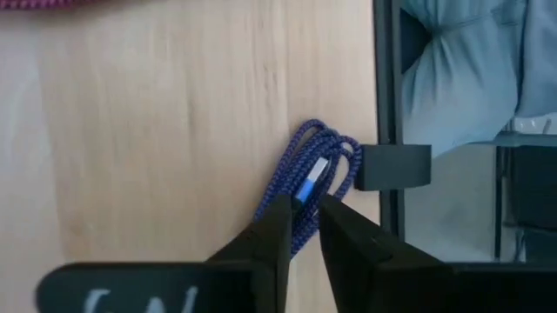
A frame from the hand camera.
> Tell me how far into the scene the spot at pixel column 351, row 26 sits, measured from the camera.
I'd say 0.161 m.
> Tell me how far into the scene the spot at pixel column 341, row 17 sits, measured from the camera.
I'd say 0.157 m.
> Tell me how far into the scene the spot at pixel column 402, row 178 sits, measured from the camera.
I'd say 0.155 m.
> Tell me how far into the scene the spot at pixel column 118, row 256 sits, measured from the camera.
I'd say 0.108 m.
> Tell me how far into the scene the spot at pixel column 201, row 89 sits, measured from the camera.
I'd say 0.122 m.
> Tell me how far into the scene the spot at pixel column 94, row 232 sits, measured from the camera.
I'd say 0.104 m.
